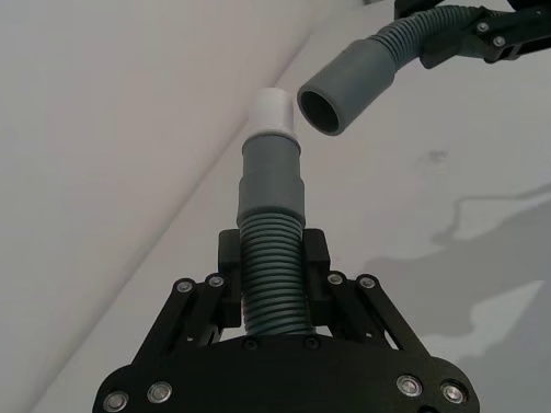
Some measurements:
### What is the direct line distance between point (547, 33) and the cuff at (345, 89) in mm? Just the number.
87

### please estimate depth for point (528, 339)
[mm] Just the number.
254

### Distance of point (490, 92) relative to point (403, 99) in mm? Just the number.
95

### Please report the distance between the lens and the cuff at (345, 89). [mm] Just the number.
167

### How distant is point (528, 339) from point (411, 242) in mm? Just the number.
107

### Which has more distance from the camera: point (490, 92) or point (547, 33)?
point (490, 92)

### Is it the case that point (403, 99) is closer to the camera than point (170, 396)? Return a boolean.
False

